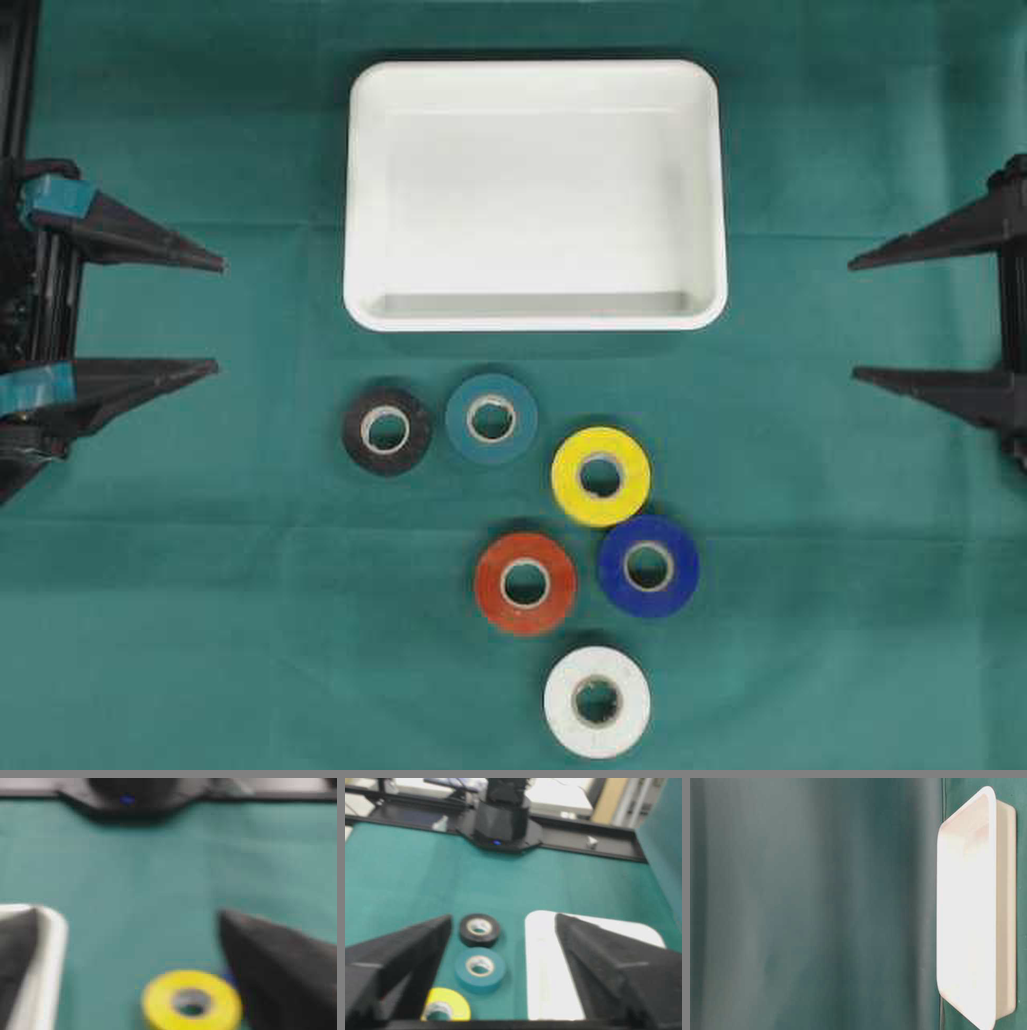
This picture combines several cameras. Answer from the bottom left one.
A string stretched from the spot at pixel [318, 914] to the yellow roll at [192, 1010] would measure 19.9cm.
The yellow roll at [192, 1010] sits 51.7cm from the camera.
The 3D distance between the spot at pixel [206, 860] and the spot at pixel [56, 884] comes to 17.7cm.
The camera is separated from the spot at pixel [289, 855] by 73.3cm.
The range from the camera to the spot at pixel [56, 884] is 65.8cm.
The distance from the camera to the spot at pixel [206, 860] is 71.1cm.
